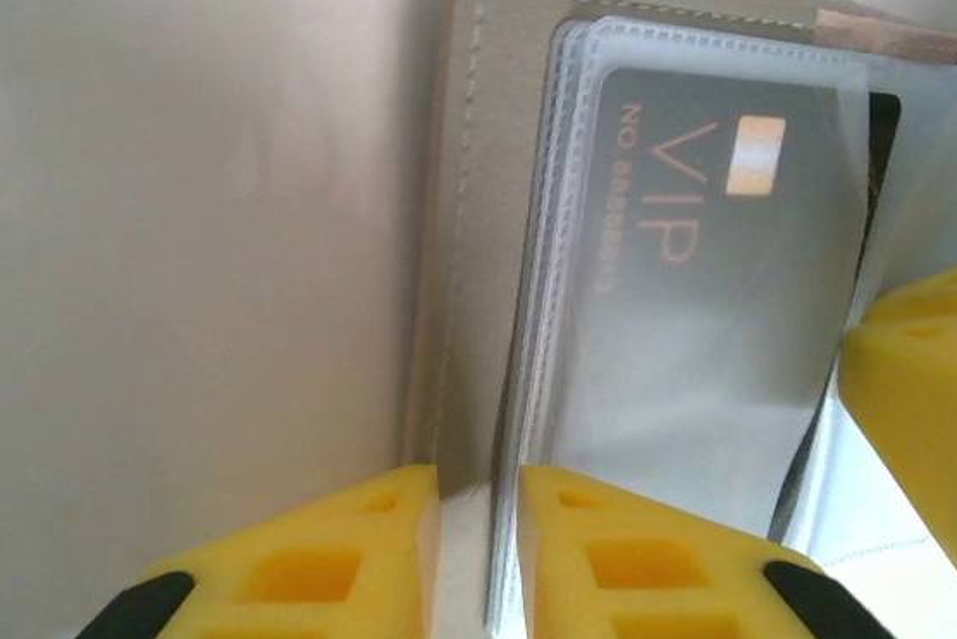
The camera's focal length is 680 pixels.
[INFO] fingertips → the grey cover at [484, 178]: 4.4 centimetres
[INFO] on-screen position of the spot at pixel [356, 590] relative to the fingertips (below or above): below
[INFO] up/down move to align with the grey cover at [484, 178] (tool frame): 4.3 centimetres up
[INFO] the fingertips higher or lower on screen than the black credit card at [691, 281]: lower
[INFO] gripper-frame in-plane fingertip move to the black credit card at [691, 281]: 3.0 centimetres to the right, 2.6 centimetres up
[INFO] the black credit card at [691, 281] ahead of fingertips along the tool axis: 1.5 centimetres
